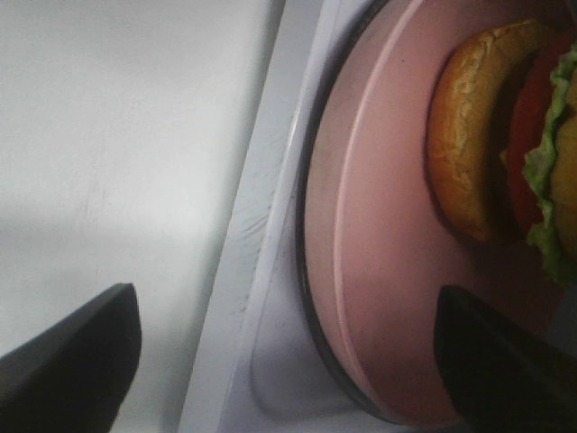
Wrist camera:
> How much must you move, and which ways, to put your fingers on the burger near (501, 125), in inches?
right by 4.0; up by 1.1; forward by 4.1
